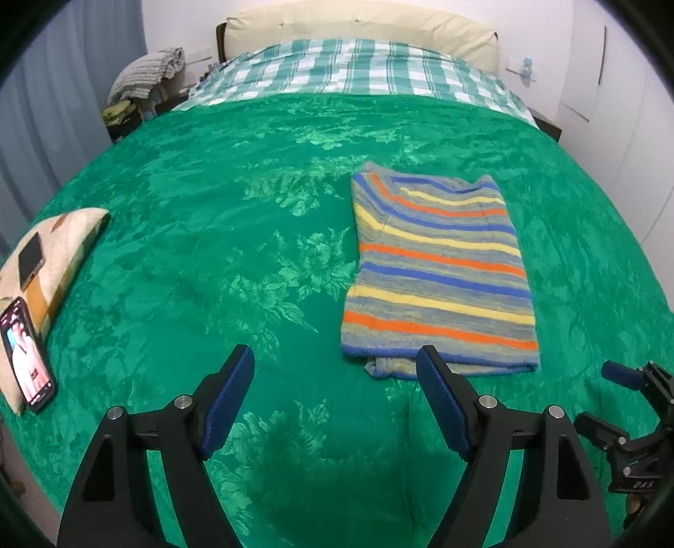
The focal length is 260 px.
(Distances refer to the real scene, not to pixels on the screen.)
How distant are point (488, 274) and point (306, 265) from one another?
0.630ft

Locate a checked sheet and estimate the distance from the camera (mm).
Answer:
[358,72], 848 mm

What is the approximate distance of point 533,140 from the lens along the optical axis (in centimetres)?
54.4

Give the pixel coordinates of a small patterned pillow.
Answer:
[55,270]

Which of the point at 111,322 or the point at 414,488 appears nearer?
the point at 414,488

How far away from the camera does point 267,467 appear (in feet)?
0.498

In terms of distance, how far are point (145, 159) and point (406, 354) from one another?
66.7 centimetres

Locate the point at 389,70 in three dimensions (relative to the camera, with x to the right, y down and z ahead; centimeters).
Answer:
(24.3, -91.3, 83.7)

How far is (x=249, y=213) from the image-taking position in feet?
0.986

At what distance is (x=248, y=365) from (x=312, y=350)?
0.344ft

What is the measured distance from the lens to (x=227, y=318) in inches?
8.70

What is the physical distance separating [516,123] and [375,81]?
1.867 feet

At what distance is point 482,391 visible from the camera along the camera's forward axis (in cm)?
17.7

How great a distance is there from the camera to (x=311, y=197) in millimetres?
317

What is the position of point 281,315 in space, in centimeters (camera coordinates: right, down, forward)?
(-4.6, 3.0, 22.3)

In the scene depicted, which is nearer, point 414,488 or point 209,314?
point 414,488

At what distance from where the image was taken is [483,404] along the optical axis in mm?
69

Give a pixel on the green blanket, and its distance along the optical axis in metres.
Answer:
(211, 236), 0.279 metres

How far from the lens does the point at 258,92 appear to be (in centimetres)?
80.0

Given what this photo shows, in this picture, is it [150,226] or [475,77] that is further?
[475,77]

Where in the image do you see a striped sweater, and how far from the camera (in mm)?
(438, 278), 240 mm
